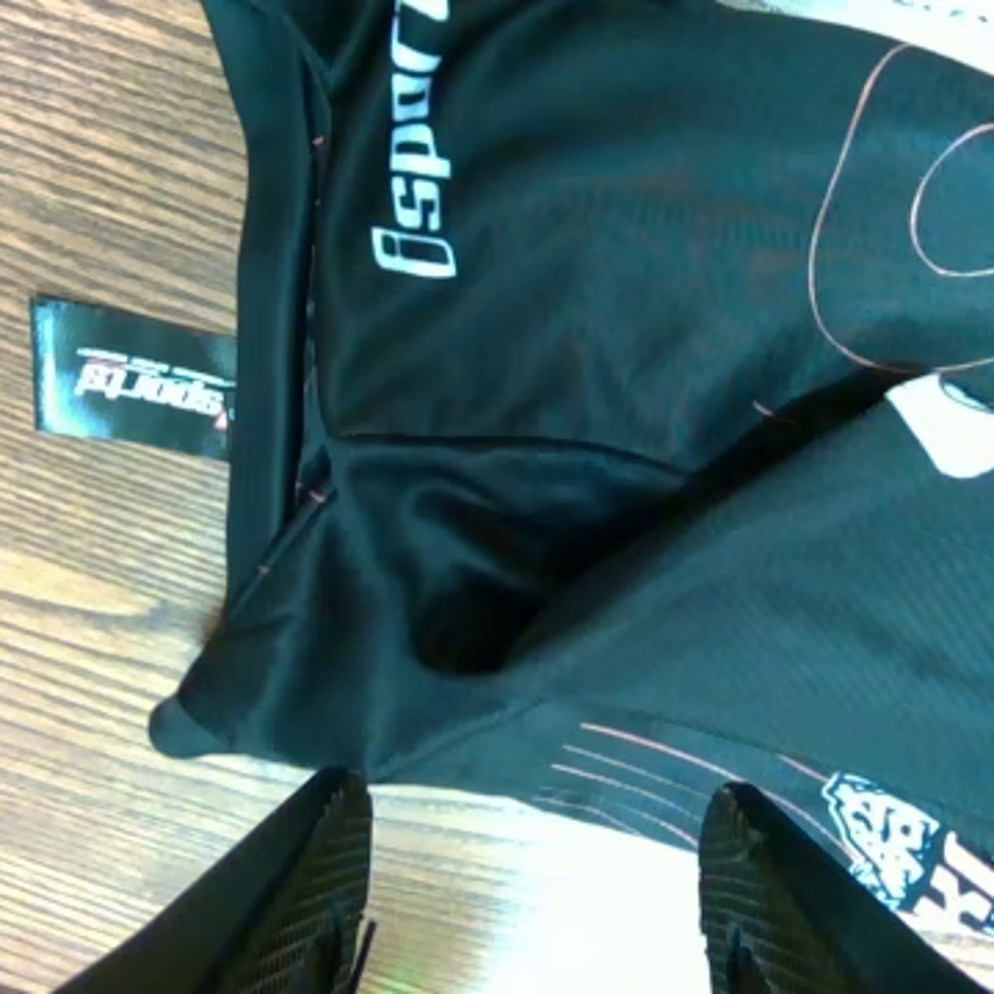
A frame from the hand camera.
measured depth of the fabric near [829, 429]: 17.0 cm
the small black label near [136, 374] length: 4.4 cm
